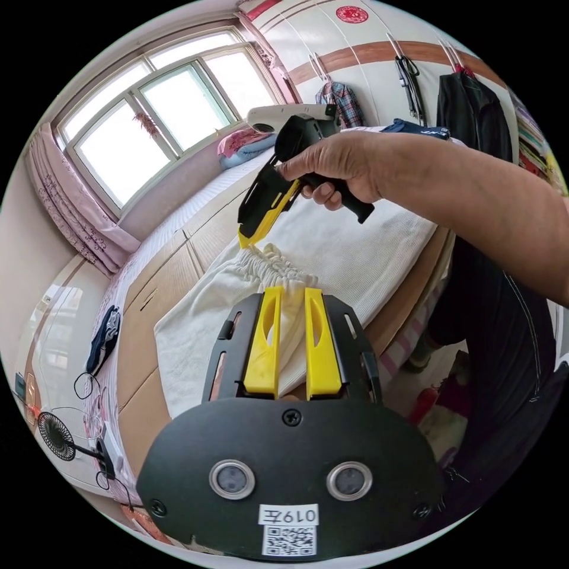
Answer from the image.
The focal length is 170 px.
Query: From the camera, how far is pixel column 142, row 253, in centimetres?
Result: about 132.0 cm
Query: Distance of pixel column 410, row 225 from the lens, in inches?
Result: about 9.9 in
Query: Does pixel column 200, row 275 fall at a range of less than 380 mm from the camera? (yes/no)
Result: no
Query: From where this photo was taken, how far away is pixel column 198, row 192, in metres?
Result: about 1.693 m
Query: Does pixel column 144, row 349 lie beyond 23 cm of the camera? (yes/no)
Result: yes
